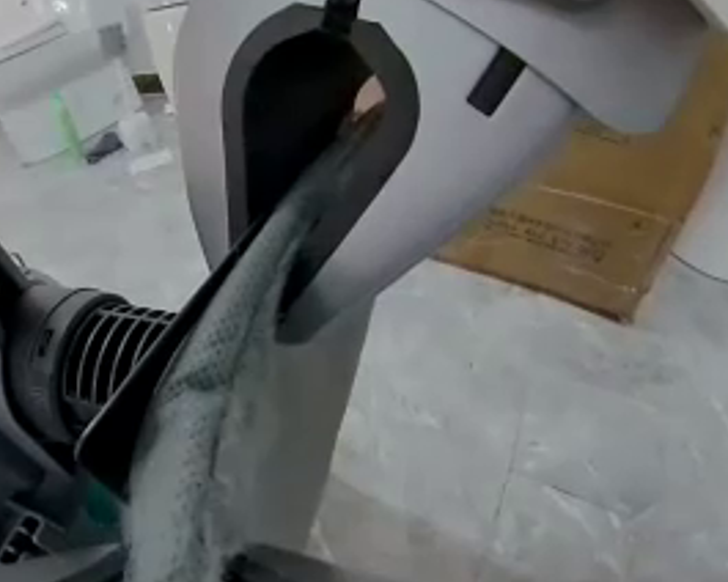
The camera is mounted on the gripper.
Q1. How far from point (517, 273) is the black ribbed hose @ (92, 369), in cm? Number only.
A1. 72.8

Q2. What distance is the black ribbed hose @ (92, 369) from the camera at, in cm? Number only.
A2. 10.5

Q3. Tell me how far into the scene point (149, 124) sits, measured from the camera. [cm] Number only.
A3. 122.0

